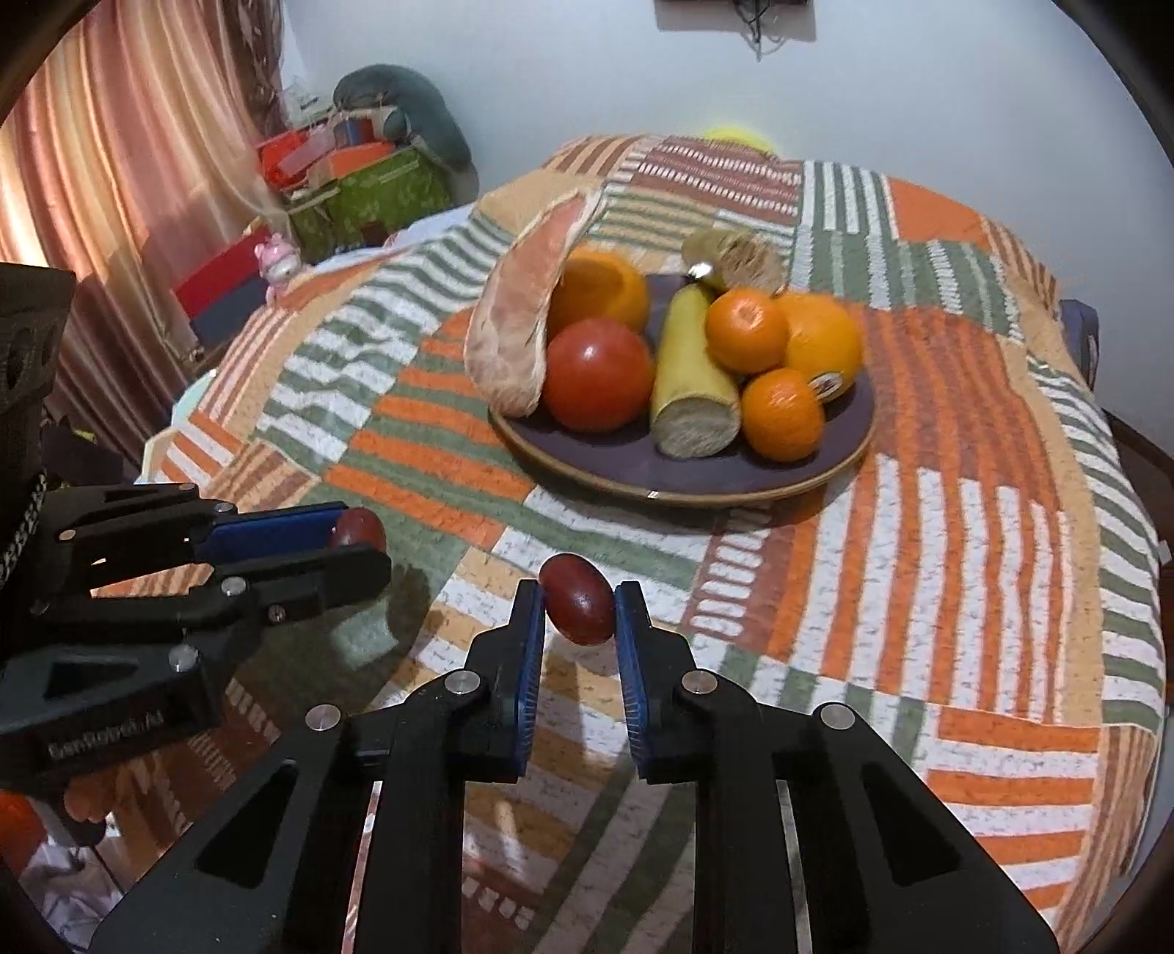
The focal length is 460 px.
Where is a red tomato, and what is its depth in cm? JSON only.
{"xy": [601, 372], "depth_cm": 17.0}
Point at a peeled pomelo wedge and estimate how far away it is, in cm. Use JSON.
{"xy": [507, 326], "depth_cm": 17.7}
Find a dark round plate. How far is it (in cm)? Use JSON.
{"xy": [621, 461], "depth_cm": 18.0}
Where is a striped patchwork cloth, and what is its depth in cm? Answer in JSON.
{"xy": [882, 564], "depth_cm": 14.6}
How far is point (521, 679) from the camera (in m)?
0.080
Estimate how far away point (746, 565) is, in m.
0.153
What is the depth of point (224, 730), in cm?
12.7
